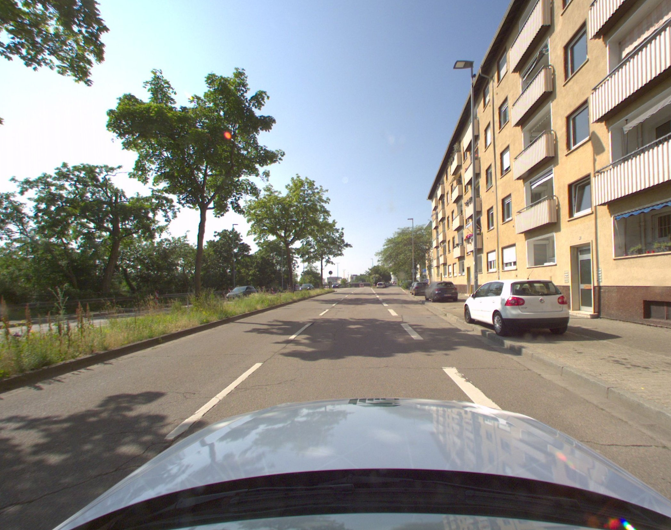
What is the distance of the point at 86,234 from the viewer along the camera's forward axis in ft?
83.2

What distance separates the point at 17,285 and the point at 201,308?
15976mm

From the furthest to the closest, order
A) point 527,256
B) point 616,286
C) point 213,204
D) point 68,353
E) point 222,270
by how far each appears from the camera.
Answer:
point 222,270, point 527,256, point 213,204, point 616,286, point 68,353

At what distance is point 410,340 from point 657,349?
5.02 metres

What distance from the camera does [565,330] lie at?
732cm

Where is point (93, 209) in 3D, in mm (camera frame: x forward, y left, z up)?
(22174, 15379, 3468)

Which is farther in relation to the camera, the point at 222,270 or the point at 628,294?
the point at 222,270

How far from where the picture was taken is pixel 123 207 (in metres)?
23.2

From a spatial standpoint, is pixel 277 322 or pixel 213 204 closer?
pixel 277 322

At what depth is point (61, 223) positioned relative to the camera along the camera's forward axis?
72.3 ft

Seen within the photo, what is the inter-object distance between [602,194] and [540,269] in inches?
201

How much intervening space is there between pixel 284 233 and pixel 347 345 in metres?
25.0

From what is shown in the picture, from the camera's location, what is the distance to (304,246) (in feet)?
145

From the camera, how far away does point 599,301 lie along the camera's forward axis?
972cm

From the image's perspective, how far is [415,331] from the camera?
922cm

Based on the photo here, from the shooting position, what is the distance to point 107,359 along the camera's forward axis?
666 centimetres

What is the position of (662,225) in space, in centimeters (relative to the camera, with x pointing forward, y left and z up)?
(868, -1021, 124)

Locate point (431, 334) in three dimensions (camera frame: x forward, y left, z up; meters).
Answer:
(8.85, -2.87, -2.02)

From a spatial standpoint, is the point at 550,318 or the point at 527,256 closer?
the point at 550,318

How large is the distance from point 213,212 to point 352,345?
34.9 ft

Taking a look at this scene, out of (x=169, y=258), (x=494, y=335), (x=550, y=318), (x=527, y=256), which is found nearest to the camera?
(x=550, y=318)

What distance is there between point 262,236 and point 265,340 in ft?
78.0

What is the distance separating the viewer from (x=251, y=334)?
30.5ft
